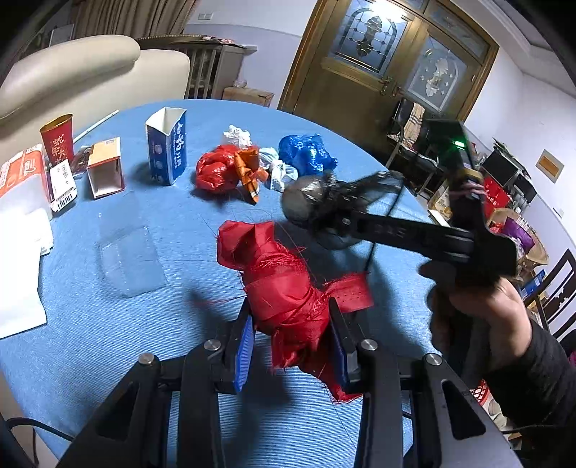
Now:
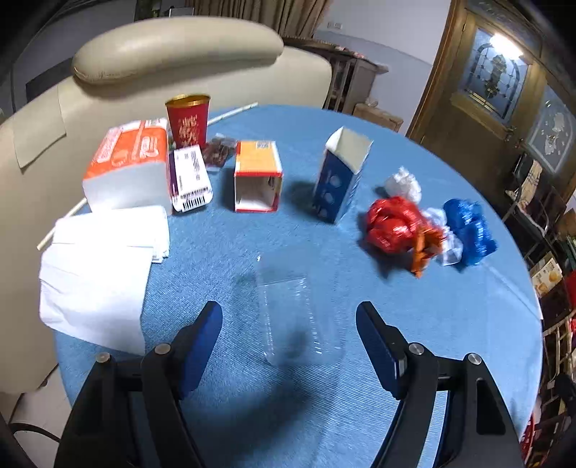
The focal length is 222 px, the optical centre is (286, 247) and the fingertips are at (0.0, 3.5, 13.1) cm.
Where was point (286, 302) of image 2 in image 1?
[133, 248]
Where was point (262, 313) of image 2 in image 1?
[116, 261]
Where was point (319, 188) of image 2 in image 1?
[151, 160]
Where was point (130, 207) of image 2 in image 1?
[23, 218]
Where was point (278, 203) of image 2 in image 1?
[124, 182]
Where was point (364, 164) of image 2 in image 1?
[175, 127]
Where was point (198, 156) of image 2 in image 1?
[66, 167]
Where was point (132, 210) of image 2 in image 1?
[22, 216]
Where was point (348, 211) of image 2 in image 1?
[182, 172]
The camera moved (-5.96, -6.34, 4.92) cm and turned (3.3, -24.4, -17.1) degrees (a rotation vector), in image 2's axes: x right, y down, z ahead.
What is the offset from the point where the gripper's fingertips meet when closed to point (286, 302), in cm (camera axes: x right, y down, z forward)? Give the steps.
Match in image 1: (133, 248)
Lens distortion: too large to triangulate
Estimated depth ≈ 17.8 cm
Right of the camera = (x - centre x) * depth / focal length = (286 - 286) * 17.8 / 222 = 0.0 cm
Down from the camera = (y - centre y) * depth / focal length = (302 - 247) * 17.8 / 222 = 4.4 cm
From the fingertips = (right, down, depth) - fingertips = (0.0, 4.4, 17.8) - (0.0, 3.5, 13.1) = (0.0, 0.9, 4.7) cm
Between the fingers? no
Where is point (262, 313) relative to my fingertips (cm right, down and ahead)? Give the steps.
Match in image 1: (116, 261)
Lens distortion: too large to triangulate
Estimated depth ≈ 16.9 cm
Right of the camera ≈ -1.8 cm
Down from the camera ≈ 5.2 cm
From the fingertips = (right, down, depth) - fingertips = (-1.8, 5.2, 16.9) - (0.0, 3.5, 13.1) = (-1.8, 1.7, 3.8) cm
Between the fingers? no
